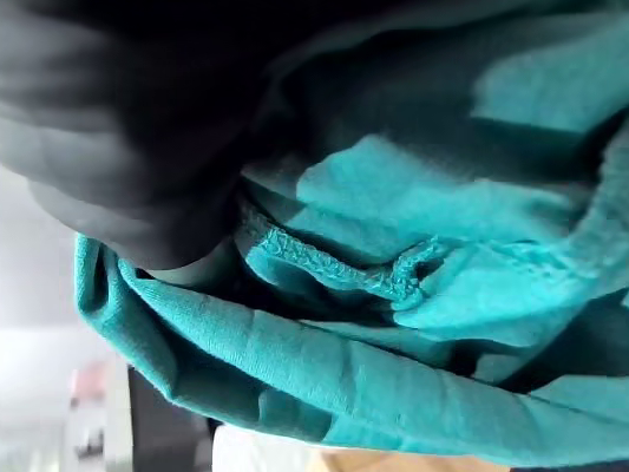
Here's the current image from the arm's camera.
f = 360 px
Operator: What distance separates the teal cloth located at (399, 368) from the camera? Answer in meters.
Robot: ~0.092 meters
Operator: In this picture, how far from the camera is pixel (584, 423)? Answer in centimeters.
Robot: ~9.4 centimeters
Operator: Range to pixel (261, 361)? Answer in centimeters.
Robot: ~8.6 centimeters
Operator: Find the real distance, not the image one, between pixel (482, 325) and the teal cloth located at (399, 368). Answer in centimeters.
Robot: ~2.3 centimeters
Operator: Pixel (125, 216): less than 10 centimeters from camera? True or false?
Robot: true
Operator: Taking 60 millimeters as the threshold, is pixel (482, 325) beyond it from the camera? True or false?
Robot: true
